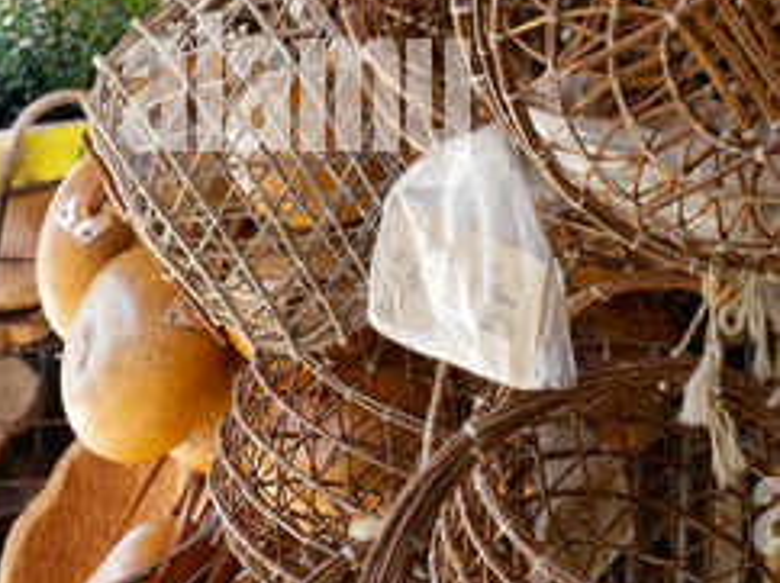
### The clear plastic bag near (472, 265) less wide than 0.09 metres? True or false?
False.

